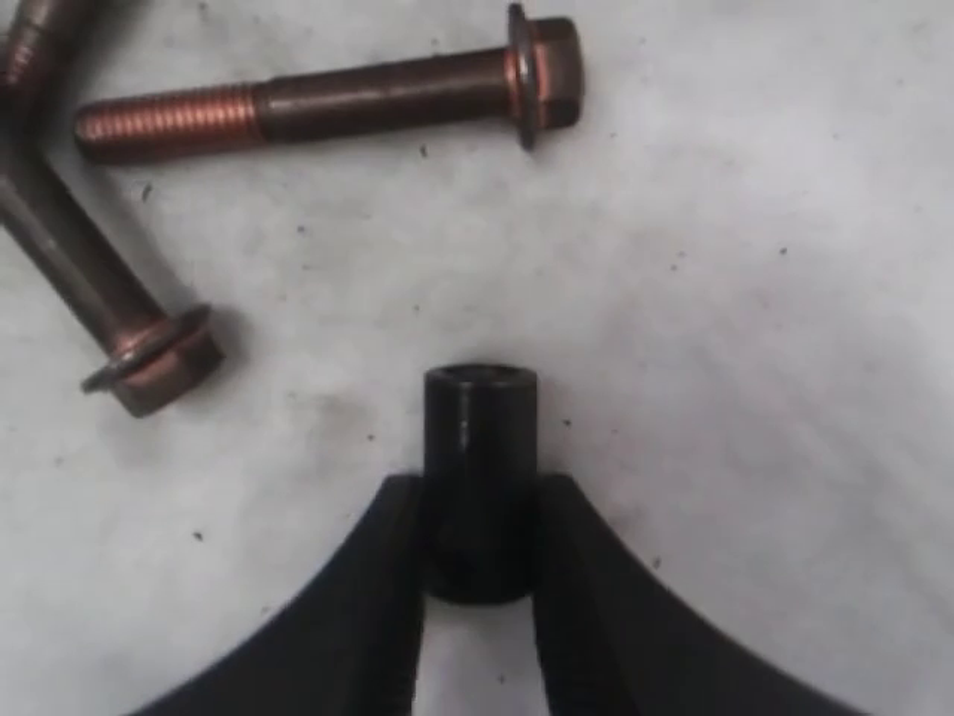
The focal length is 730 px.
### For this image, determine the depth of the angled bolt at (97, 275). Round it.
The angled bolt at (97, 275) sits about 11 cm away.

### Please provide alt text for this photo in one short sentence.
A black cylinder sits between two dark gripper fingers, with brownish flanged bolts lying nearby on a pale surface.

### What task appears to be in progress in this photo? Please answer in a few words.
Gripping a black cylinder

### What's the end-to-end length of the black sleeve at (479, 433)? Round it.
Maybe 4 cm.

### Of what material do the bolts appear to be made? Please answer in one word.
Metal

